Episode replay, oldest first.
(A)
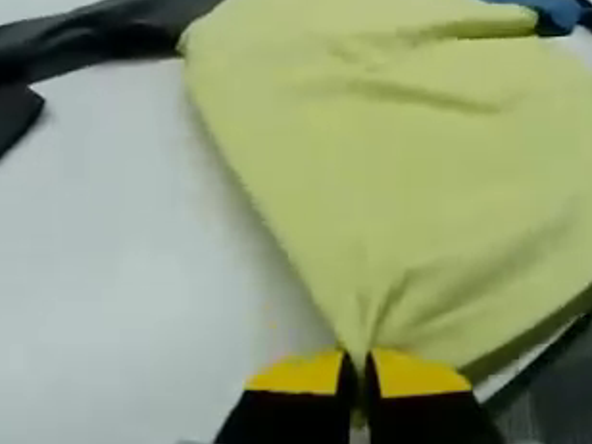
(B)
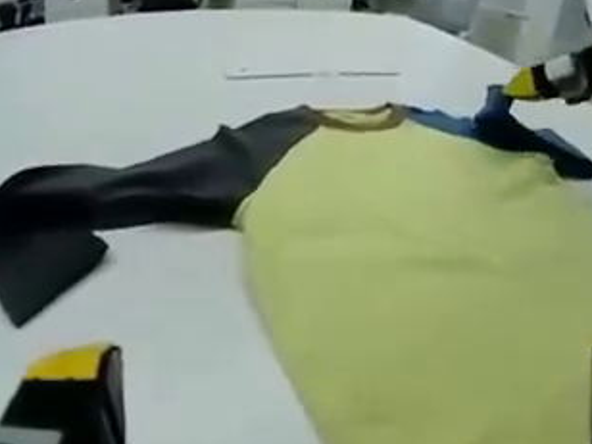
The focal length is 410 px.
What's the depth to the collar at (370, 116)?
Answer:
Approx. 47.8 cm.
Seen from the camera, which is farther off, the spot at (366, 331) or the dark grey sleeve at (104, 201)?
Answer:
The dark grey sleeve at (104, 201).
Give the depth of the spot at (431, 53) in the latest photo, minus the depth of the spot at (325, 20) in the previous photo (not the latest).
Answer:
54.3 cm.
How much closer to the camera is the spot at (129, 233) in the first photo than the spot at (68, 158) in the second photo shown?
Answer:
17.7 cm.
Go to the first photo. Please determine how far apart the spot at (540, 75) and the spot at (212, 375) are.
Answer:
Approx. 33.0 cm.
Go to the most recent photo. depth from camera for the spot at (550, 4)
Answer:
Approx. 338.2 cm.
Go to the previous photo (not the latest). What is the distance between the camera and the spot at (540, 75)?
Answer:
Approx. 28.3 cm.
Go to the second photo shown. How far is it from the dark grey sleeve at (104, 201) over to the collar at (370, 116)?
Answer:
Approx. 32.5 cm.
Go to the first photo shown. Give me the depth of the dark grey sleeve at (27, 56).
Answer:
Approx. 21.8 cm.
